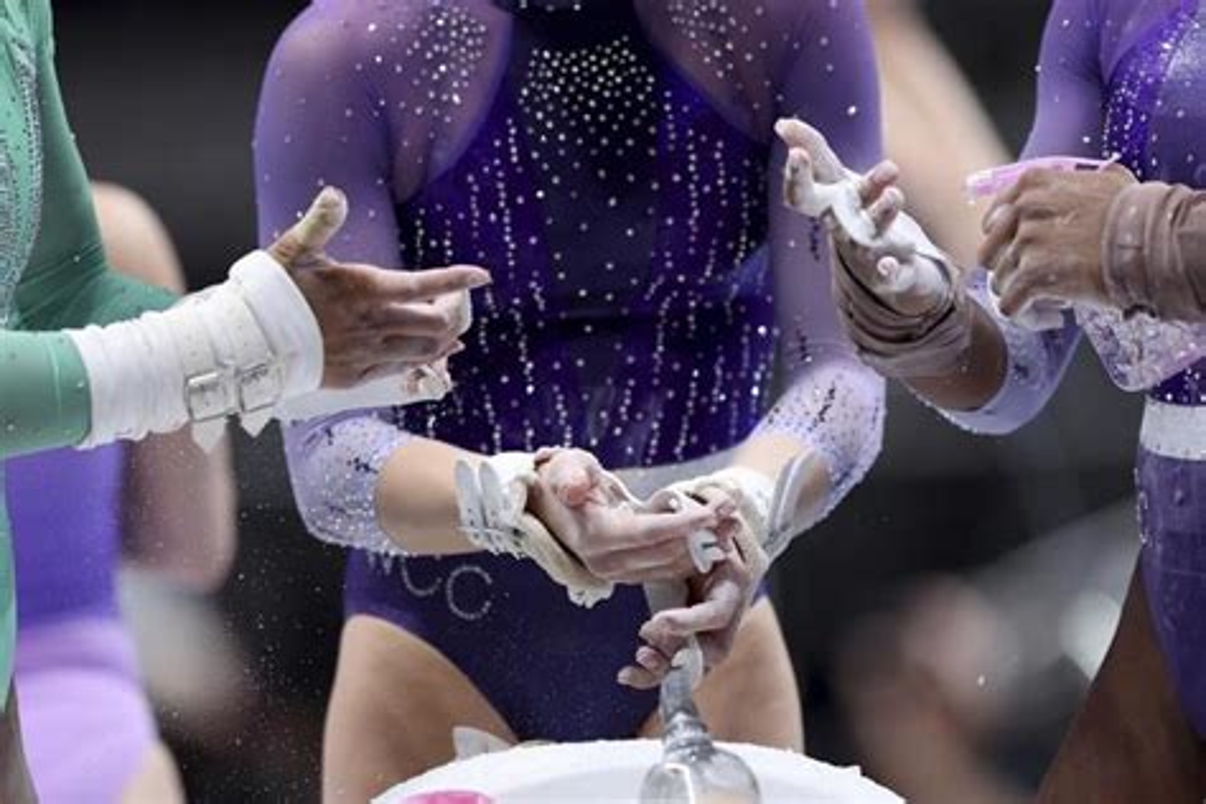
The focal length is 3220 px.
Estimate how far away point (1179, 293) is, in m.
1.907
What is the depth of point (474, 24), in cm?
223.4
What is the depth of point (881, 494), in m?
2.421
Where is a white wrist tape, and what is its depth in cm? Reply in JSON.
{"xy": [204, 360], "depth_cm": 190.9}
